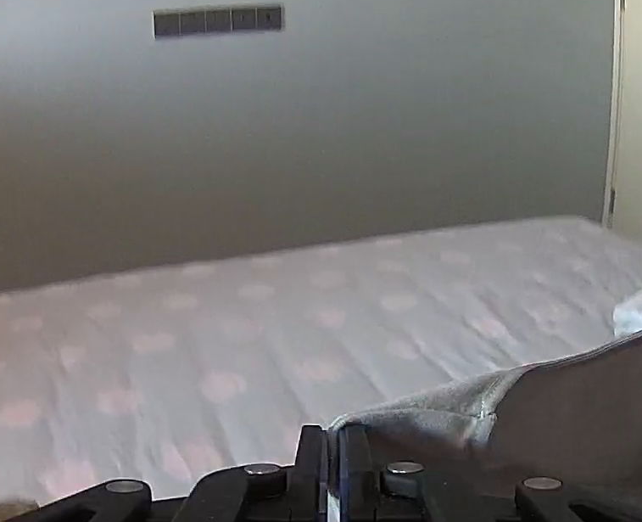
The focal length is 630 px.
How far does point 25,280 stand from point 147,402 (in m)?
1.352

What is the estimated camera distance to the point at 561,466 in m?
0.158

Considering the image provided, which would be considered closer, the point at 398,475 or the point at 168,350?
the point at 398,475

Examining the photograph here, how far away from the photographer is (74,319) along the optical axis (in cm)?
110.5

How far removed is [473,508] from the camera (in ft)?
0.279

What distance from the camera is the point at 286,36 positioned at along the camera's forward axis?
2.018 meters

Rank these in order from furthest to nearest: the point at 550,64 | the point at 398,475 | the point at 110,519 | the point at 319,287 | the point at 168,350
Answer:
1. the point at 550,64
2. the point at 319,287
3. the point at 168,350
4. the point at 398,475
5. the point at 110,519

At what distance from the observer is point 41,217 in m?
1.930

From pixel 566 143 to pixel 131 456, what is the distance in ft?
7.449

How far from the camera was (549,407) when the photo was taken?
0.154 m

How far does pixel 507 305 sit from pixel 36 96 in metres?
1.548

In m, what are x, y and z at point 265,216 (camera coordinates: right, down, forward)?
(-0.188, -0.151, 2.161)

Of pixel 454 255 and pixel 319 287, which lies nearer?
pixel 319 287

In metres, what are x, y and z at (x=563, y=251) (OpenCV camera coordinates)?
(0.557, -0.025, 1.384)

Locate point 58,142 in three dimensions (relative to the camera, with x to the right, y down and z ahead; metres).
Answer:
(-0.837, -0.385, 1.884)

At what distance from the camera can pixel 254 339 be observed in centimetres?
102.9

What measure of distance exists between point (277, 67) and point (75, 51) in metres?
0.665

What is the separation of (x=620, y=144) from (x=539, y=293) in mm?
1706

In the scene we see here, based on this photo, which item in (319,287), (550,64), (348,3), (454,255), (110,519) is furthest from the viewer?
(550,64)

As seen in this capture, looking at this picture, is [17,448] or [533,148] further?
[533,148]

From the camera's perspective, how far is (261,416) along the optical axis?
82.1cm

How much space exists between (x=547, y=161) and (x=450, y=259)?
1.353 metres

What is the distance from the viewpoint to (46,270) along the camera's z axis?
6.496 feet
